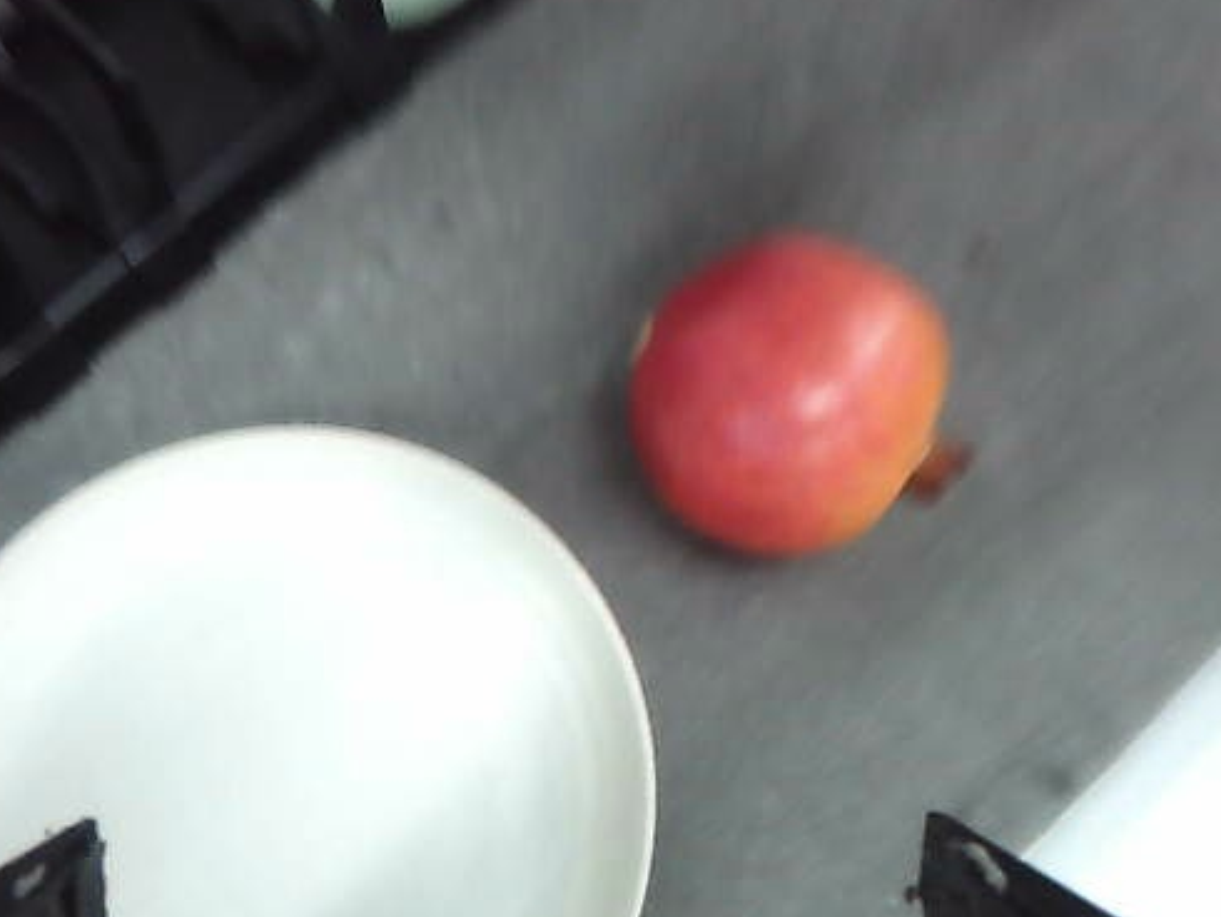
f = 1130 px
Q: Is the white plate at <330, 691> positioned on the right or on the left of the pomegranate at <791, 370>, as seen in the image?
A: left
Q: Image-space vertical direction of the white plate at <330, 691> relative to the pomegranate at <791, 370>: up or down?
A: down
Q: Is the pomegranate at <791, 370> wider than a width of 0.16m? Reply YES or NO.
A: NO
